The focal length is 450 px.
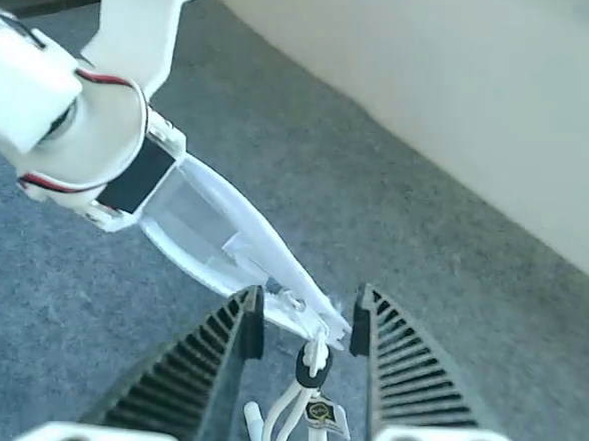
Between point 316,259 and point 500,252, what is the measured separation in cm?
20.1

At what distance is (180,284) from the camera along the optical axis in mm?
391

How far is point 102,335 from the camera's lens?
1.160 ft

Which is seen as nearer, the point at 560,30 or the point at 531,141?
the point at 560,30

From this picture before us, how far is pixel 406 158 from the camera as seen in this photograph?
543 mm

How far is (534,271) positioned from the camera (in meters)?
0.468

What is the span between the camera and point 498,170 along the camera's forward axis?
492 millimetres

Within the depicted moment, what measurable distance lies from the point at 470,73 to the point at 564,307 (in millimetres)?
252

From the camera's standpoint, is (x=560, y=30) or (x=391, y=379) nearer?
(x=391, y=379)

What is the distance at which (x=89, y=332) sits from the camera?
1.160 ft

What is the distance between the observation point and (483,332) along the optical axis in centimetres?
41.4

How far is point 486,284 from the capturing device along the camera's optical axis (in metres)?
0.447

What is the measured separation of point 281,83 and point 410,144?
0.186 metres

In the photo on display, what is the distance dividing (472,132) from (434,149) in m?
0.055

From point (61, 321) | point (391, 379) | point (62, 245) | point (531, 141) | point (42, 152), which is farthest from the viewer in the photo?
point (531, 141)

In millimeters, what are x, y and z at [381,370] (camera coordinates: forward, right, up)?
(93, 18, -31)

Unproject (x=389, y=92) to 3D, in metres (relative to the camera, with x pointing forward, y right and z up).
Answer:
(0.544, 0.115, 0.155)

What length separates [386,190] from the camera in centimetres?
50.5

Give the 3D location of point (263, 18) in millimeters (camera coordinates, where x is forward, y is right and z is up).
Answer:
(636, -43, 286)

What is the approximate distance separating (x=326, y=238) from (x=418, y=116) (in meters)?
0.200

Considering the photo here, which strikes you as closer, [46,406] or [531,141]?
[46,406]

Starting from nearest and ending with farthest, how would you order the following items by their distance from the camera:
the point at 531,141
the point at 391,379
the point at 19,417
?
the point at 391,379 → the point at 19,417 → the point at 531,141

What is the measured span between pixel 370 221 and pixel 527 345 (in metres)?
0.184
